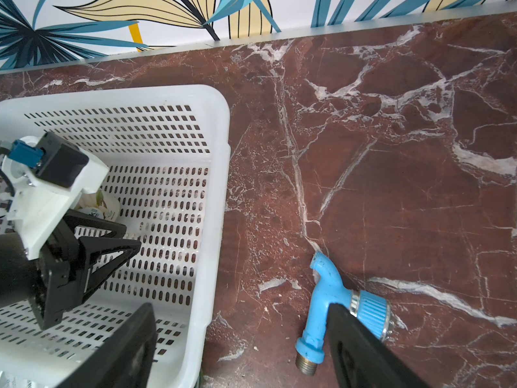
> I need the distance between the fingertips and the blue hose nozzle at (321, 295). (in centimetres) Round it. Don't use digits.
sixteen centimetres
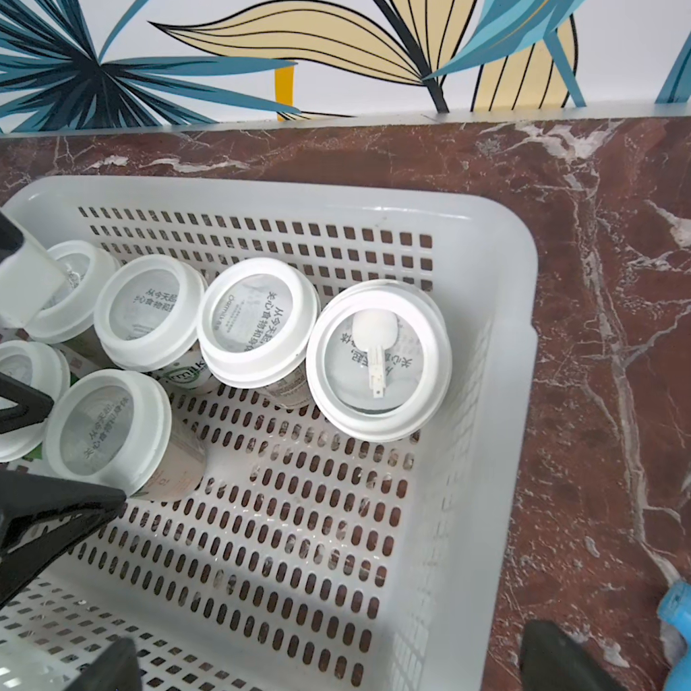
> I need the distance between the fingertips and the small white spoon. (in centimetres) Round it. Don't use digits.
fifteen centimetres
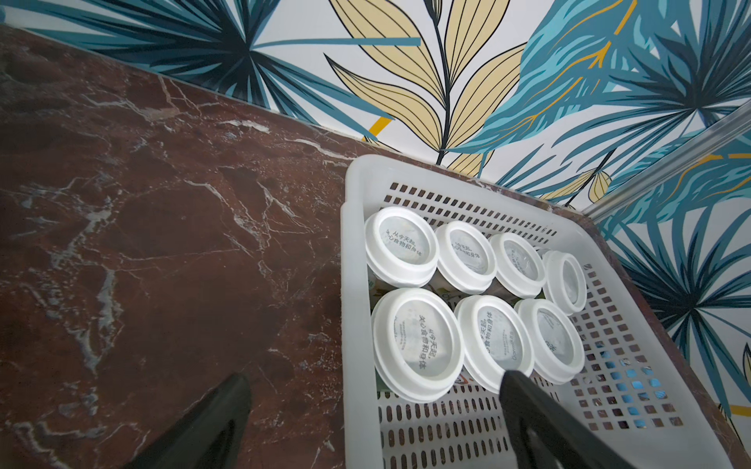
> I need the distance between the fingertips and the basket at (357, 174). (in centimetres) Round it. Don't use digits.
fifteen centimetres
